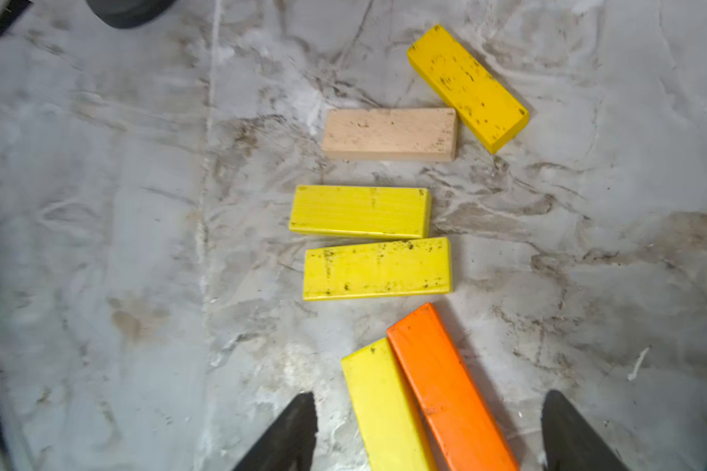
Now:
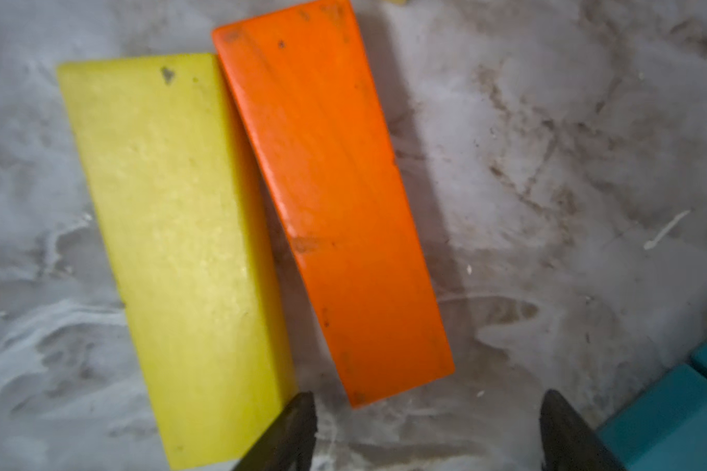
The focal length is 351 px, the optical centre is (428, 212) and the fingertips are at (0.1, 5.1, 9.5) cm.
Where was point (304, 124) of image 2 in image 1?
[421, 356]
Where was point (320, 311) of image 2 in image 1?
[443, 446]
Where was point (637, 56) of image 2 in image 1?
[570, 275]
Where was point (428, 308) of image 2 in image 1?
[497, 441]
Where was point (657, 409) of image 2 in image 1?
out of view
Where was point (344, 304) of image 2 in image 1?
[454, 442]
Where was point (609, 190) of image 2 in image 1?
[587, 348]
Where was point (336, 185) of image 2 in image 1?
[438, 379]
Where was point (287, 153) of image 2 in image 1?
[418, 370]
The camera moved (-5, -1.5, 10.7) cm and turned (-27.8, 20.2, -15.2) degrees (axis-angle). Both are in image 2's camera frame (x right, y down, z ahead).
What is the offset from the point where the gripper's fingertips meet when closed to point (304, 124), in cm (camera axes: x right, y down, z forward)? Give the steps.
Match in image 1: (421, 356)
Lens distortion: small, but non-square pixels can throw off triangulation
Depth ≈ 7.7 cm
Right of the camera = (x - centre x) * depth / focal length = (304 - 428) * 7.7 / 351 = -2.7 cm
Down from the camera = (y - centre y) * depth / focal length = (124 - 212) * 7.7 / 351 = -1.9 cm
Offset = (right, down, depth) - fingertips = (-2.7, -1.9, 7.7) - (0.1, 5.1, 9.5) = (-2.8, -7.0, -1.8) cm
Between the fingers? no
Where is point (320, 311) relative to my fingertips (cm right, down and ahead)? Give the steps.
Match in image 1: (443, 446)
Lens distortion: small, but non-square pixels can throw off triangulation
Depth ≈ 8.7 cm
Right of the camera = (x - centre x) * depth / focal length = (320 - 428) * 8.7 / 351 = -2.7 cm
Down from the camera = (y - centre y) * depth / focal length = (311 - 212) * 8.7 / 351 = 2.5 cm
Offset = (right, down, depth) - fingertips = (-2.7, 2.5, 8.7) - (0.1, 5.1, 9.5) = (-2.8, -2.6, -0.8) cm
Between the fingers? no
